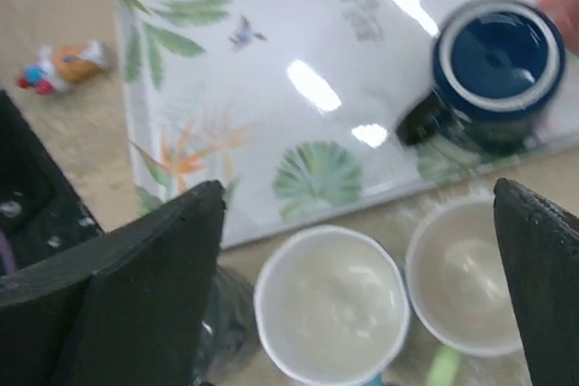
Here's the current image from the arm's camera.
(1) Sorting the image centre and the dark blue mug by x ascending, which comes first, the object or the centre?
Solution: the centre
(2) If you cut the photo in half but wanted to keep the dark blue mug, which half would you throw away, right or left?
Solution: left
